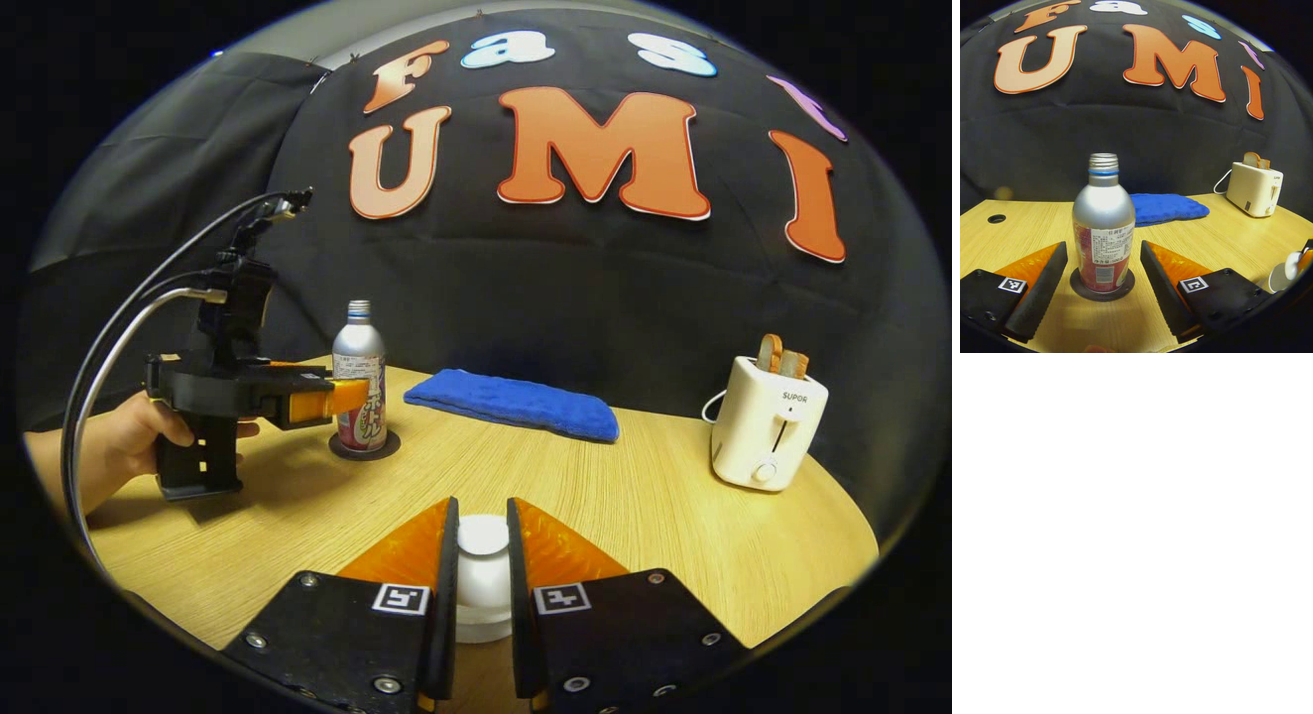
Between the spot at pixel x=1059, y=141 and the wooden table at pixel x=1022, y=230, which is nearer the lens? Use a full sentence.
In this photo, of the wooden table at pixel x=1022, y=230 and the spot at pixel x=1059, y=141, the one closer to the camera is the wooden table at pixel x=1022, y=230.

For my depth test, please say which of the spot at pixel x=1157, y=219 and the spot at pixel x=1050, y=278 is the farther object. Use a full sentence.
In this photo, of the spot at pixel x=1157, y=219 and the spot at pixel x=1050, y=278, the more distant one is the spot at pixel x=1157, y=219.

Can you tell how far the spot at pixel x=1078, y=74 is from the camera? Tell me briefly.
The depth of the spot at pixel x=1078, y=74 is 27.8 centimetres.

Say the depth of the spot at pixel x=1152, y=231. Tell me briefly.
The spot at pixel x=1152, y=231 sits 29.1 centimetres from the camera.

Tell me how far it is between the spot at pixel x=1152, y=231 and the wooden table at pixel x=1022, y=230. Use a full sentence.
The straight-line distance between the spot at pixel x=1152, y=231 and the wooden table at pixel x=1022, y=230 is 26.0 centimetres.

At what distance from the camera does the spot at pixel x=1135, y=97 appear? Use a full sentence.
In camera coordinates, the spot at pixel x=1135, y=97 has a depth of 33.3 centimetres.

